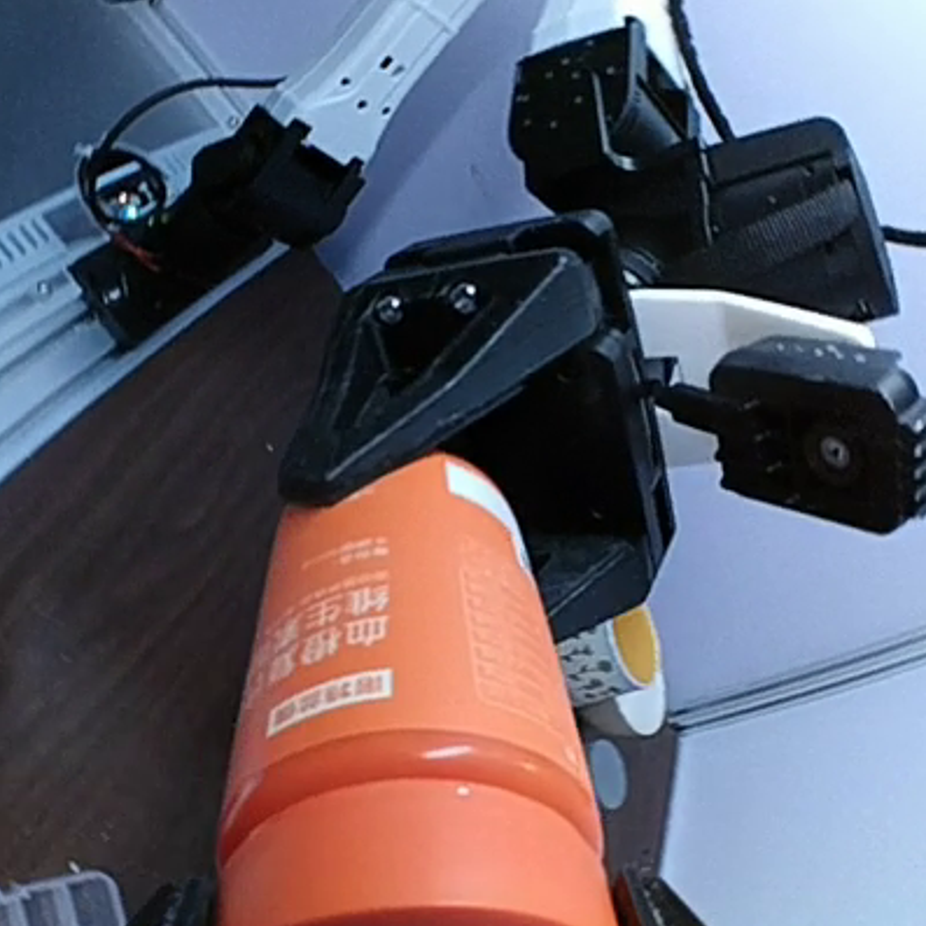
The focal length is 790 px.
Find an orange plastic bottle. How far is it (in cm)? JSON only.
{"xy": [418, 901], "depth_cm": 7.0}
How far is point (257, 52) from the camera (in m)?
0.63
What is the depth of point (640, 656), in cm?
62.4
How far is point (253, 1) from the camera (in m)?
0.60
